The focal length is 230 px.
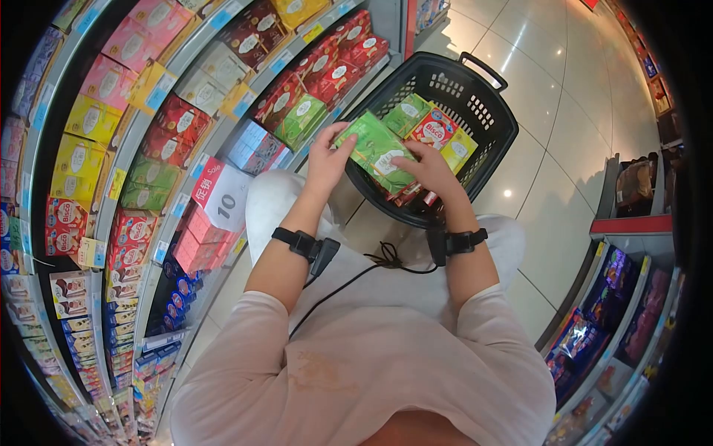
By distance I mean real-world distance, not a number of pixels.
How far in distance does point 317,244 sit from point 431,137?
507 mm

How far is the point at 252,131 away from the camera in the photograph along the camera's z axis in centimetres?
66.1

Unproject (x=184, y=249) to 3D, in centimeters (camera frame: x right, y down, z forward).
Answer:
(-60.3, 11.7, 70.9)

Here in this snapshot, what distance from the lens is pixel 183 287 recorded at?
860 millimetres

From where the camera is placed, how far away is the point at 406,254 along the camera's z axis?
79.2 cm

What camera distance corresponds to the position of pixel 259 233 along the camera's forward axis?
1.323 ft

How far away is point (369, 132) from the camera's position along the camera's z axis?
0.368 metres

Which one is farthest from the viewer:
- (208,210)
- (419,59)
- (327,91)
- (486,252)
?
(327,91)

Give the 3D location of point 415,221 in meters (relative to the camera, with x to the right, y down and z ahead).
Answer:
(0.167, 0.007, 0.513)

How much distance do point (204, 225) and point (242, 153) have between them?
0.939 feet

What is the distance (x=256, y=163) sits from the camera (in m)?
0.720

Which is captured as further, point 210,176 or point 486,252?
point 210,176

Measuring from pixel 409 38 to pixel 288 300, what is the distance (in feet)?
3.414

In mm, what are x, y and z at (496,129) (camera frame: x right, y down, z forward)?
(472, -273, 549)

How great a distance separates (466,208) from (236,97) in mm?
624

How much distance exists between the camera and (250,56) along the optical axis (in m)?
0.467

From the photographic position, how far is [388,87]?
0.556 meters

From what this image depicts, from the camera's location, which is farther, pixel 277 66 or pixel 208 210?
pixel 208 210

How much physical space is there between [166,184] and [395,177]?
2.083 ft

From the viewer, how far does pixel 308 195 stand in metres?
0.369

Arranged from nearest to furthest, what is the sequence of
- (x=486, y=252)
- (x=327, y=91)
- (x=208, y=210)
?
(x=486, y=252) → (x=208, y=210) → (x=327, y=91)

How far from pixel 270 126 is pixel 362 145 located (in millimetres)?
528
